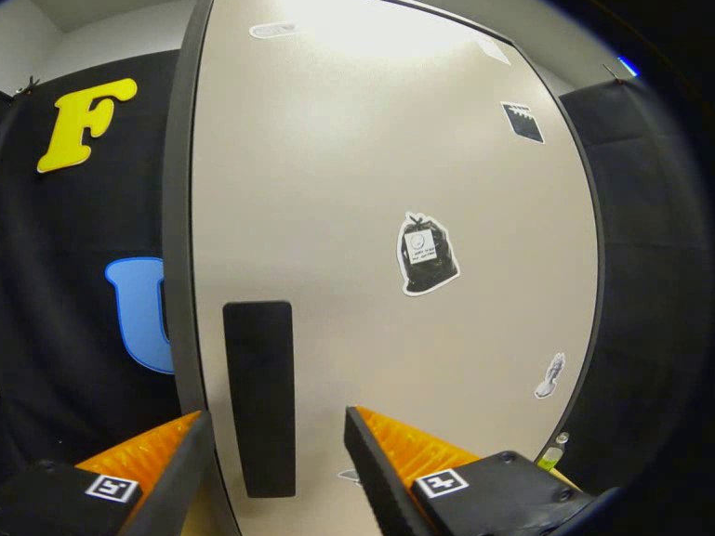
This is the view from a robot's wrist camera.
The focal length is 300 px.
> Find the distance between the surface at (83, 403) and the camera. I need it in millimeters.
432 millimeters
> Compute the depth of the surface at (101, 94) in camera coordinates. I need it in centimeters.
44.4 centimeters
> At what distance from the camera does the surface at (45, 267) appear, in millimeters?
419 millimeters
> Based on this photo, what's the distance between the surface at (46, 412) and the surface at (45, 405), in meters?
0.027 meters
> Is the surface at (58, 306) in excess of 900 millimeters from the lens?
nope
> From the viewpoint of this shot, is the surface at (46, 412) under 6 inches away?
nope
